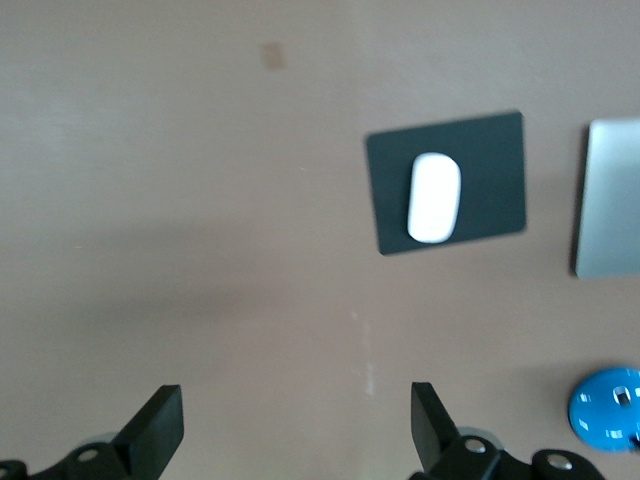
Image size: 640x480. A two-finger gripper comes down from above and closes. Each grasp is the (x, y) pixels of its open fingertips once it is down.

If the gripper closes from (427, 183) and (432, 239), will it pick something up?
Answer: No

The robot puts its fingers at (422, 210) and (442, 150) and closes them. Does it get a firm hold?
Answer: No

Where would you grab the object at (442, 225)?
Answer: [[402, 198], [459, 199]]

